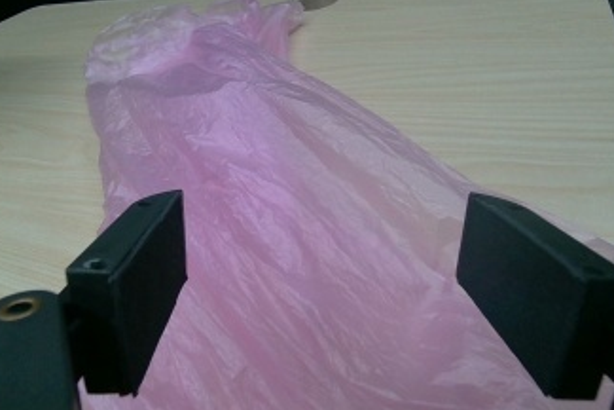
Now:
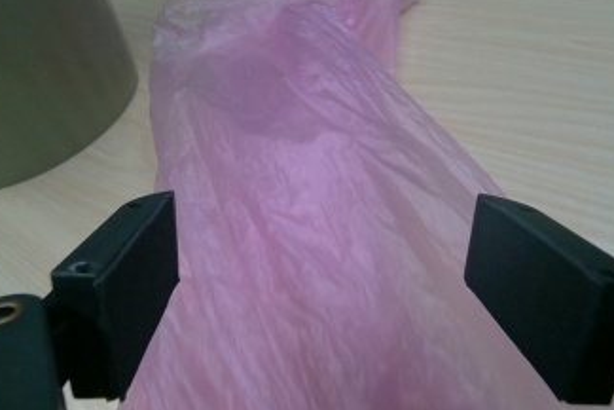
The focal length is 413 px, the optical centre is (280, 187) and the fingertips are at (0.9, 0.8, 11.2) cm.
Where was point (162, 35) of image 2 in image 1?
[92, 68]
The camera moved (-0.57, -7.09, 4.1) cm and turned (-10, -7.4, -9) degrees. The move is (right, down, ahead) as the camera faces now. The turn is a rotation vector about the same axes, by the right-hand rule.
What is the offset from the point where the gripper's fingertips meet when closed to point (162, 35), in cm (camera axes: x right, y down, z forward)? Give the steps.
Match in image 1: (92, 68)
Lens distortion: small
Corrected for the turn = (92, 68) rotated by (10, 7.4, 9) degrees = (169, -32)
Disparity in y = -32 − 35 = -67 px
Pixels from centre = -32 − 187 = -219 px
Depth = (focal length × move down − pixels from centre × move ahead) / disparity = (413 × (-7.09) − (-219) × 4.1) / (-67) = (-2928.17 − (-897.9)) / (-67) = -2030.27 / (-67) = 30.3 cm
Right of the camera ≈ -8.8 cm
Down from the camera ≈ -11.2 cm
Offset = (right, down, depth) − fingertips = (-8.8, -11.2, 30.3) − (0.9, 0.8, 11.2) = (-9.7, -12.0, 19.1) cm
Between the fingers? no
